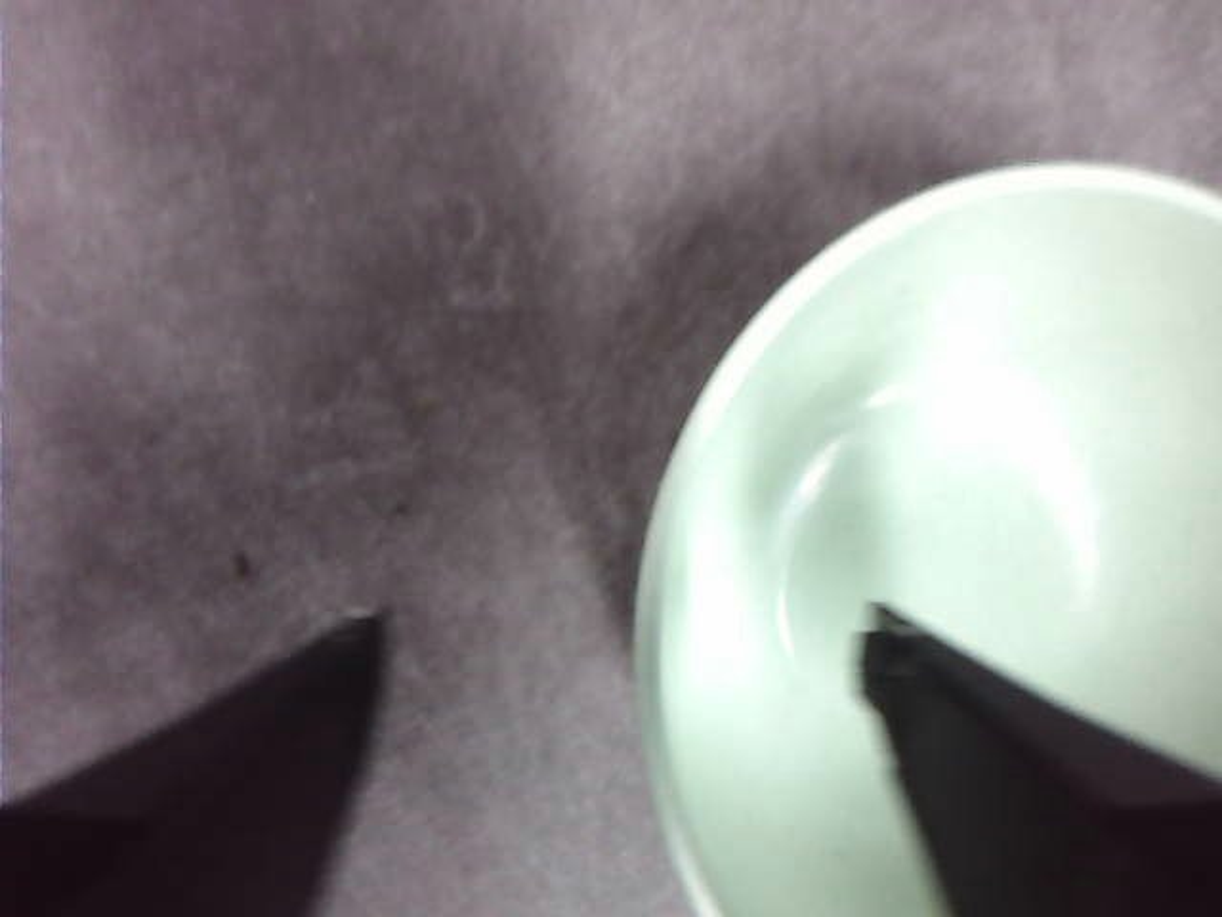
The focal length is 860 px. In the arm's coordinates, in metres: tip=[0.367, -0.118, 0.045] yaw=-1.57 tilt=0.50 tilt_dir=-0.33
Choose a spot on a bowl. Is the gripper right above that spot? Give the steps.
Bowl: pixel (991, 440)
Going straight down, the gripper lands at: (624, 635)
Offset right in the image ≈ 0.081 m
Offset up in the image ≈ 0.035 m
Image right, in the arm's axes = (cos(yaw), sin(yaw)) = (cos(-1.57), sin(-1.57)) = (0.001, -1.000)
Image up, in the arm's axes = (-sin(yaw), cos(yaw)) = (1.000, 0.001)
Move = offset right × image right + offset up × image up = 0.081 × (0.001, -1.000) + 0.035 × (1.000, 0.001) = (0.035, -0.081) m
New position = tip + move = (0.367, -0.118) + (0.035, -0.081) = (0.402, -0.199) m
Distance to move = √(0.035² + (-0.081)²) = 0.088 m
Lined up (within 0.02 m)? 0.088 ≥ 0.02, so no
